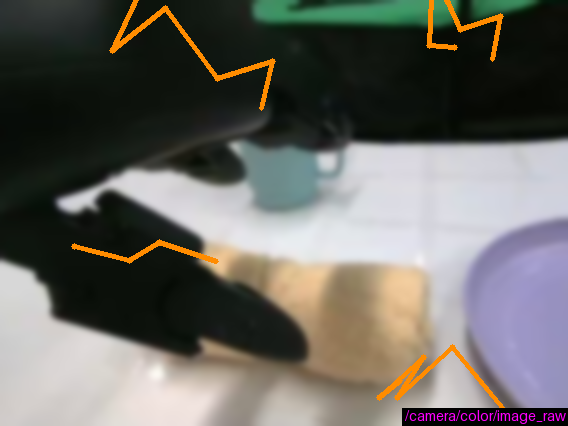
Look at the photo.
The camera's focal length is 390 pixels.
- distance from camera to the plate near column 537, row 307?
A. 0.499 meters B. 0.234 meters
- B
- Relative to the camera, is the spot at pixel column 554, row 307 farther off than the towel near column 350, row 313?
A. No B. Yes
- B
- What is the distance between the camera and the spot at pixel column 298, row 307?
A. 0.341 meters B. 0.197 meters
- B
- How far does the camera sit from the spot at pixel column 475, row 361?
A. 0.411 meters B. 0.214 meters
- B
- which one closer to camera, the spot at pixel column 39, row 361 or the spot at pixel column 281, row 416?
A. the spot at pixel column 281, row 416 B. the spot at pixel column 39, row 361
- A
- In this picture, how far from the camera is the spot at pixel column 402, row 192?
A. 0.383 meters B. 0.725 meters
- A
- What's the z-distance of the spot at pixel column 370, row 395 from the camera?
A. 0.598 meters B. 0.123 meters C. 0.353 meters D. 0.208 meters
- D
